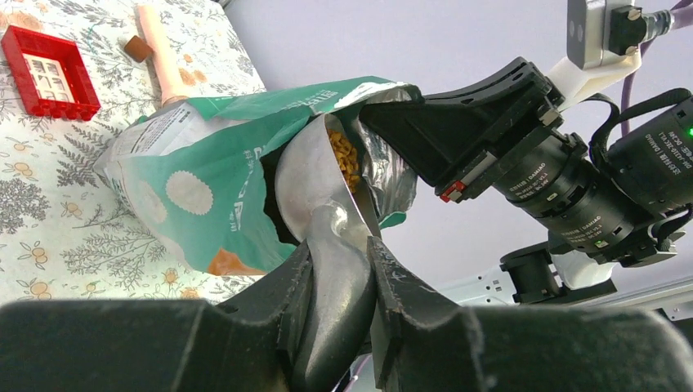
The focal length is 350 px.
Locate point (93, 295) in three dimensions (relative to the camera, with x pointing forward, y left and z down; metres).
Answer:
(0.366, 0.269, 0.101)

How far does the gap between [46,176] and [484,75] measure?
0.730 m

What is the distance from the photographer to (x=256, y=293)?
0.086 m

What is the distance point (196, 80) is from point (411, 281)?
685 millimetres

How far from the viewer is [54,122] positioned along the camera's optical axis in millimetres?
412

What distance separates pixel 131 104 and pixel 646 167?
0.598m

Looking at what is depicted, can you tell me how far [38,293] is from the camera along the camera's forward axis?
1.085ft

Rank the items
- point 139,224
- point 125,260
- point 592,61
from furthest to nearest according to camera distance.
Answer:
1. point 139,224
2. point 125,260
3. point 592,61

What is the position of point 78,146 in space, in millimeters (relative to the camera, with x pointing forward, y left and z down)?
(422, 327, -65)

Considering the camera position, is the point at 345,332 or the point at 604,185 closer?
the point at 345,332

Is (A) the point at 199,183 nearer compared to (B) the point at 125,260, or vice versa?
(A) the point at 199,183

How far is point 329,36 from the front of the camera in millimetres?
806

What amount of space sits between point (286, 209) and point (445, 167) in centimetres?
13.9

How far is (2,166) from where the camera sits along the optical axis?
35.3 centimetres

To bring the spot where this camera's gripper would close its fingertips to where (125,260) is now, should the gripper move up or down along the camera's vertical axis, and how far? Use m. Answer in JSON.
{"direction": "down", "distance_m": 0.052}

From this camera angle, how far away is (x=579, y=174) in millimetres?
242

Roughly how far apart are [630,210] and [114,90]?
2.023 ft

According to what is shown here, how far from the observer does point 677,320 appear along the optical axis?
65.4 centimetres

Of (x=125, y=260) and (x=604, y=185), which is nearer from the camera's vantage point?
(x=604, y=185)

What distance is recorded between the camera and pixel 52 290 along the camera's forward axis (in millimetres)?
340

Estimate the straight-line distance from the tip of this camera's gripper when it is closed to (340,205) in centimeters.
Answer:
1.7

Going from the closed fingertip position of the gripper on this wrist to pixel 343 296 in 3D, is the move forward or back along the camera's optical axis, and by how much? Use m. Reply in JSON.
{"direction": "back", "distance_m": 0.046}

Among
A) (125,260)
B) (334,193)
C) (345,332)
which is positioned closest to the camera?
(345,332)

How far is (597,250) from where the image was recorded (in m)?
0.263

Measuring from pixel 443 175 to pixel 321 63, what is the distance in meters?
0.656

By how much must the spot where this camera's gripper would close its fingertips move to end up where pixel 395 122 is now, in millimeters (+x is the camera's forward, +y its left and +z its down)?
(112, -38, -76)

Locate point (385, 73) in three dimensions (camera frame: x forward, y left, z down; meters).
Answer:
(0.781, -0.083, -0.280)
